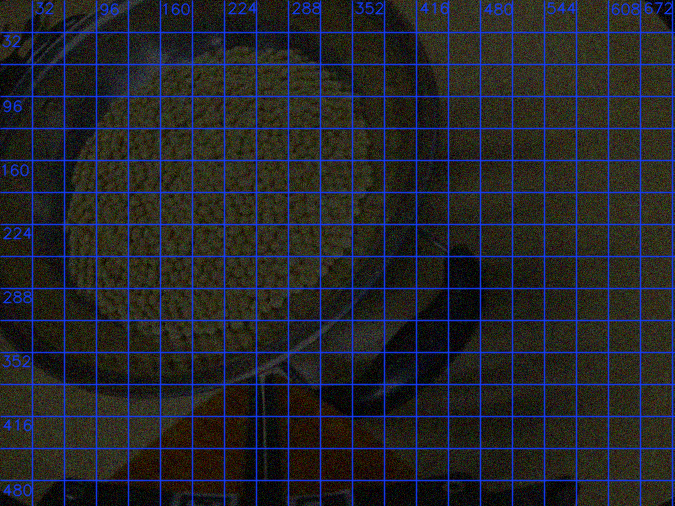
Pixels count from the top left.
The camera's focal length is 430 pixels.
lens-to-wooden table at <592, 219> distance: 19.2 cm
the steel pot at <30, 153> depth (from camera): 21.0 cm
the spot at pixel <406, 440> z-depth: 17.9 cm
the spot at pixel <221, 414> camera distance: 11.3 cm
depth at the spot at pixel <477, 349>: 18.6 cm
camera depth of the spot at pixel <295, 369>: 19.7 cm
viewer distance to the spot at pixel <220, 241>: 20.4 cm
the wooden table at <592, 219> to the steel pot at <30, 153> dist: 34.3 cm
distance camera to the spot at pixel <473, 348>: 18.7 cm
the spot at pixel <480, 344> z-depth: 18.6 cm
